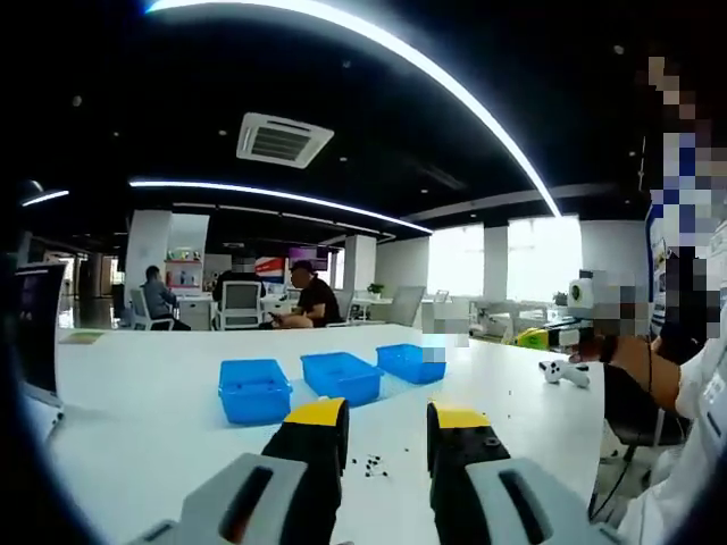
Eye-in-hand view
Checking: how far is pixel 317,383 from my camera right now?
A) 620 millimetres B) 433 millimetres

B)

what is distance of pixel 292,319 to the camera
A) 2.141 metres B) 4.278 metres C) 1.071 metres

A)

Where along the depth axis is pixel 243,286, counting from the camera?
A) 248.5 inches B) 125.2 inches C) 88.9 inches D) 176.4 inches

C)

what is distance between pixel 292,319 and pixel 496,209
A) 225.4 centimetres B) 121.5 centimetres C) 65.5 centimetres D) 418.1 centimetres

D)

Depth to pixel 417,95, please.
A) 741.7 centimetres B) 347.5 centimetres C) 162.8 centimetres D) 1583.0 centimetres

C)

